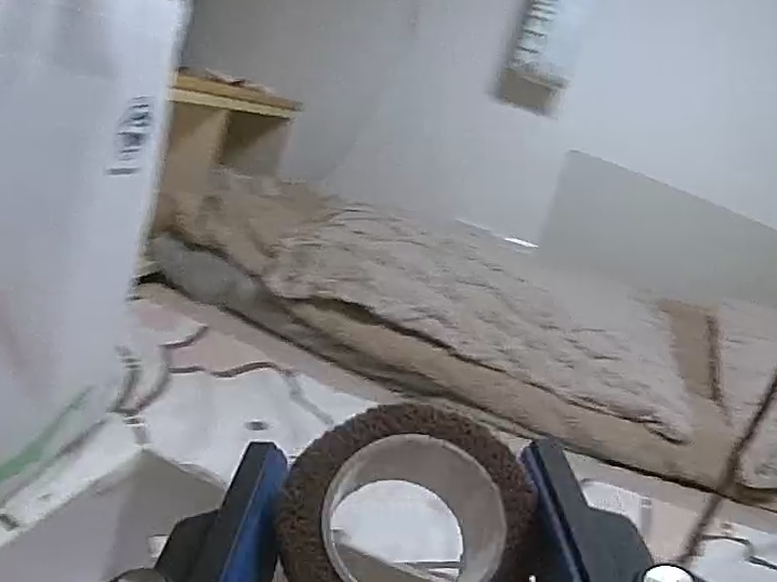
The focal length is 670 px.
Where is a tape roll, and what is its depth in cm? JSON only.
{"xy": [436, 448], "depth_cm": 10.8}
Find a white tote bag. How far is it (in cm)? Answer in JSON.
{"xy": [3, 214], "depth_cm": 32.6}
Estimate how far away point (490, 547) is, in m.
0.103
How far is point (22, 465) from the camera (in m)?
0.398
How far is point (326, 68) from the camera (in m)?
1.332
